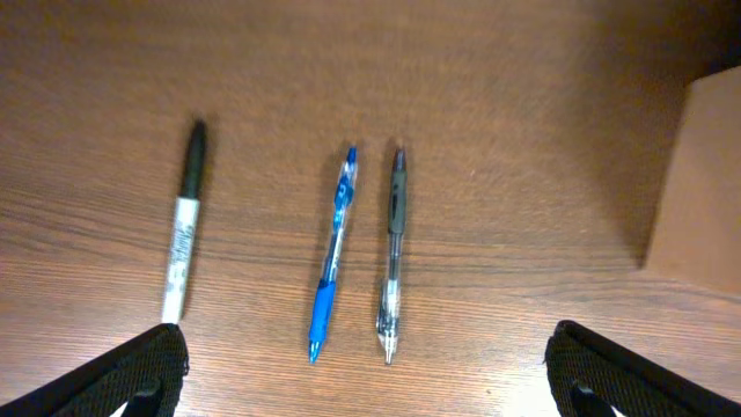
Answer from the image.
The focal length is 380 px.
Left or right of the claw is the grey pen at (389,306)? right
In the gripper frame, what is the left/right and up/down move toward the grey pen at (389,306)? right by 1.2 cm, down by 9.3 cm
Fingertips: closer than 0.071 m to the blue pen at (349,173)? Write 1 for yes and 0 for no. 0
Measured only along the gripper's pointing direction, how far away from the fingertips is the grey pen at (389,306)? 12.2 cm
